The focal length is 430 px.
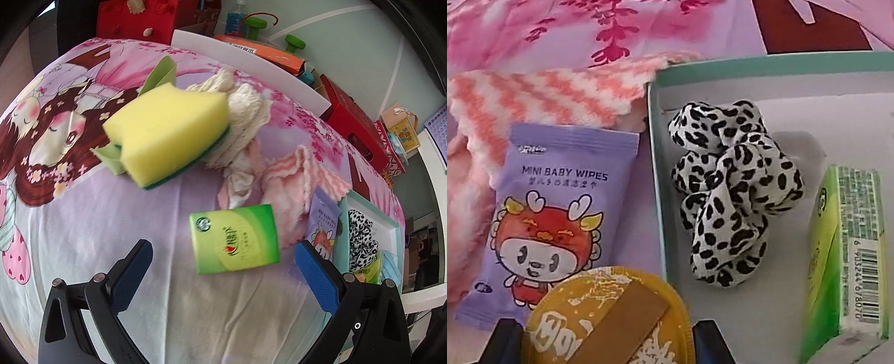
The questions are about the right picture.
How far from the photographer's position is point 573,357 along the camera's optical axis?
0.345ft

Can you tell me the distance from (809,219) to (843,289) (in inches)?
2.92

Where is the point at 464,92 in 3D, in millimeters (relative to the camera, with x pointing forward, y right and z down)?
(198, -105, -48)

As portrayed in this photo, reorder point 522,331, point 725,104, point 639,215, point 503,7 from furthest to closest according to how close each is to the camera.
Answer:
point 503,7 > point 725,104 > point 639,215 > point 522,331

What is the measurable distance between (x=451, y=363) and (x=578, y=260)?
0.078m

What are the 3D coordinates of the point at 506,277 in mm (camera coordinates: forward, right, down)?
(160, -66, 39)

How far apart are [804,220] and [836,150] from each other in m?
0.050

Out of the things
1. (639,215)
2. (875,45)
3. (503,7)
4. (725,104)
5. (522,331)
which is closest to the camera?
(522,331)

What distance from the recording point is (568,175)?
189mm

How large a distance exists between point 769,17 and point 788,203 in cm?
19.7

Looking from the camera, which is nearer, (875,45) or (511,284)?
(511,284)

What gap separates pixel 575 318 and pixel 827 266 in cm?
8.5

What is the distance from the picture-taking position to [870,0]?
12.30 inches

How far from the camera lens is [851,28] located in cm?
28.8

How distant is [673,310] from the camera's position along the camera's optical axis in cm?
11.6

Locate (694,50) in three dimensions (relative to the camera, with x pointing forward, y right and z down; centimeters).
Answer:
(27.9, 1.8, -8.9)

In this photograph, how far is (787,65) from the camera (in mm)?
228

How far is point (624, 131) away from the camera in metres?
0.215

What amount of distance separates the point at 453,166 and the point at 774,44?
22.1 cm

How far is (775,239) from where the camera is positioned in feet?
0.621

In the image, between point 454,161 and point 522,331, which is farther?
point 454,161

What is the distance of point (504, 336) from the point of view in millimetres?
101

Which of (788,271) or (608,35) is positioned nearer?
(788,271)
